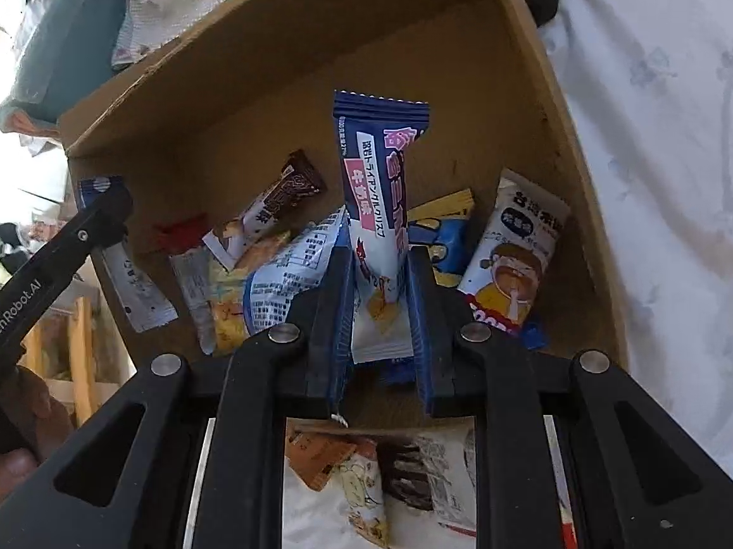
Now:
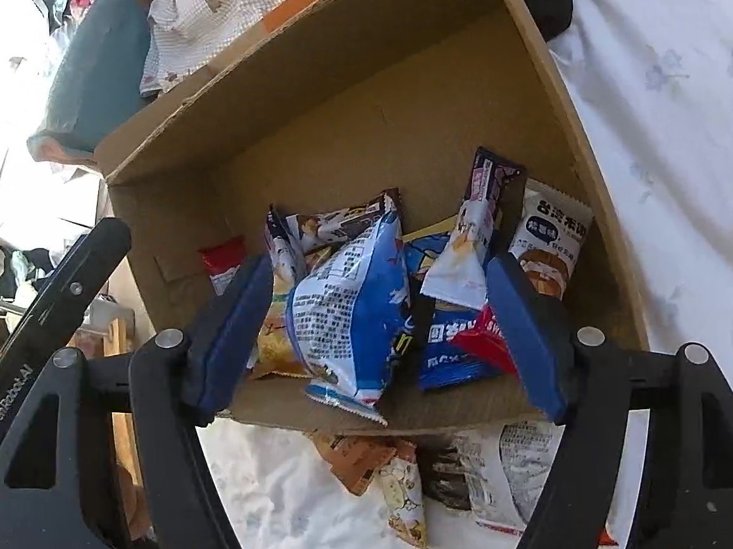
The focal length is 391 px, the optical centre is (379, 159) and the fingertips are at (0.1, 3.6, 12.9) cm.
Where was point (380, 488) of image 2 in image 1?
[339, 484]
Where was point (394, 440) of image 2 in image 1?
[353, 437]
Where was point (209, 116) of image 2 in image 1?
[174, 88]
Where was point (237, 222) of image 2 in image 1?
[199, 201]
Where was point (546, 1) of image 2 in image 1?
out of view
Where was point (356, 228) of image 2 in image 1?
[318, 213]
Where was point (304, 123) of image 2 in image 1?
[274, 101]
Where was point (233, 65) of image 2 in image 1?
[198, 32]
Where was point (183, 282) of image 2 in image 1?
[140, 260]
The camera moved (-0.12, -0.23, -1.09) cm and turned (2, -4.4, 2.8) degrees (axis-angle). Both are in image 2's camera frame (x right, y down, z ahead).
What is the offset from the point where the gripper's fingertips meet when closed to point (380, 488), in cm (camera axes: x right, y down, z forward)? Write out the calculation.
In image 1: (339, 484)
Lens distortion: too large to triangulate
Estimated depth ~ 19.0 cm
Right of the camera ~ 0.1 cm
Down from the camera ~ 21.8 cm
From the fingertips = (right, down, depth) - fingertips = (0.1, 21.8, 19.0) - (0.1, 3.6, 12.9) = (0.0, 18.2, 6.1) cm
Between the fingers? no
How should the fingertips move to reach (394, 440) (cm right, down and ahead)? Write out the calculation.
In image 1: (353, 437)
Lens distortion: too large to triangulate
Estimated depth ~ 19.8 cm
Right of the camera ~ 1.0 cm
Down from the camera ~ 17.5 cm
From the fingertips = (right, down, depth) - fingertips = (1.0, 17.5, 19.8) - (0.1, 3.6, 12.9) = (0.9, 13.9, 6.9) cm
Between the fingers? no
